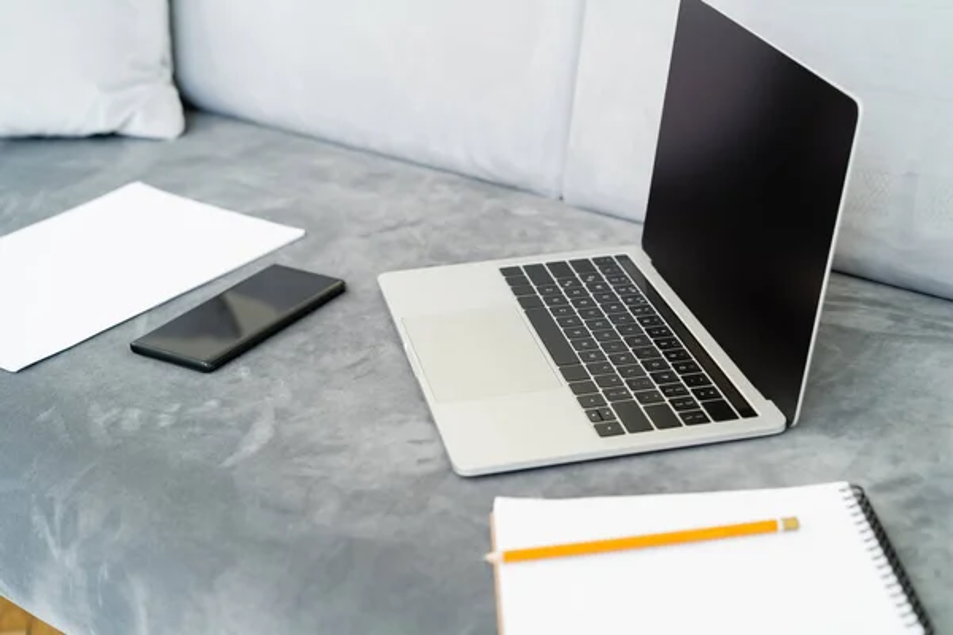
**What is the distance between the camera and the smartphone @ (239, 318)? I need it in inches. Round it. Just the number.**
44

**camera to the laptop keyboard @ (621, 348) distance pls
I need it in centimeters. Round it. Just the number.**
106

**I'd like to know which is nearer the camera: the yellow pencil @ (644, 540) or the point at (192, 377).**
yellow pencil @ (644, 540)

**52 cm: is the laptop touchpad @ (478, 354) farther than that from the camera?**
yes

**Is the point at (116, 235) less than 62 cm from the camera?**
no

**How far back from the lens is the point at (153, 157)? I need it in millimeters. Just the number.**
1447

